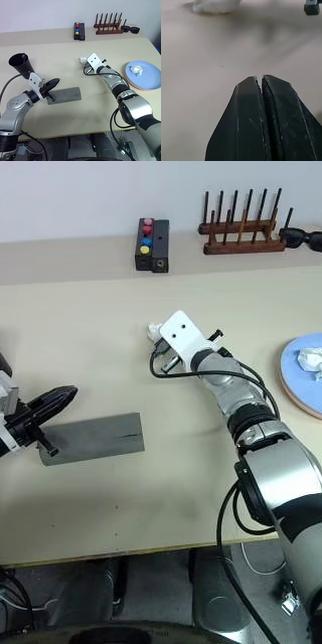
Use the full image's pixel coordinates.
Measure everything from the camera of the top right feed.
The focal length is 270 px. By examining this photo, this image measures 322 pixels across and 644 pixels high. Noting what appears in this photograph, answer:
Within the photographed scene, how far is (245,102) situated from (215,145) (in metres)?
0.015

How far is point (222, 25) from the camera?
0.923 ft

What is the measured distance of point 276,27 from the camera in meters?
0.281

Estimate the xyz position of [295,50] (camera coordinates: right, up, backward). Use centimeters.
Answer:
(5.1, 2.9, -25.1)

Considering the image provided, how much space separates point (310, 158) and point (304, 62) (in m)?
0.184

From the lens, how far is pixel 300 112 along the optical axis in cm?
7.4

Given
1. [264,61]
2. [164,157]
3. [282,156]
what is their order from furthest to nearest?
[264,61]
[164,157]
[282,156]

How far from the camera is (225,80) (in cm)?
21.7

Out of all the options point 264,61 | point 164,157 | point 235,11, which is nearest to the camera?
point 164,157

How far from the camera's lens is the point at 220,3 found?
28.7 cm

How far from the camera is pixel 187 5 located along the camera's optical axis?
0.316m

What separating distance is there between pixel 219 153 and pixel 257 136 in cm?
1.0

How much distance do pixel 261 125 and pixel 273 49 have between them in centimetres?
18.8

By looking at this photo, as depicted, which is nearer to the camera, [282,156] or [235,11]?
[282,156]

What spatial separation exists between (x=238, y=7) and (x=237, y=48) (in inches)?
3.28

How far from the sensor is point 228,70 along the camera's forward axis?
0.743 ft

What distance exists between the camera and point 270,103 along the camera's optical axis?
7.6cm

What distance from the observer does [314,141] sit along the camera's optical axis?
67 mm

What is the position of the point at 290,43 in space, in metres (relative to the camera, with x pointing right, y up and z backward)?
(0.048, 0.037, -0.260)

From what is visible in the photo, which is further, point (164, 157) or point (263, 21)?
point (263, 21)

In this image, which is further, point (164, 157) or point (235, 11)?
point (235, 11)

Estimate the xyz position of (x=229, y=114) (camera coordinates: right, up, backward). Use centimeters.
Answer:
(-0.4, -1.0, -7.6)

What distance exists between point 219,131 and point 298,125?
2.1 cm
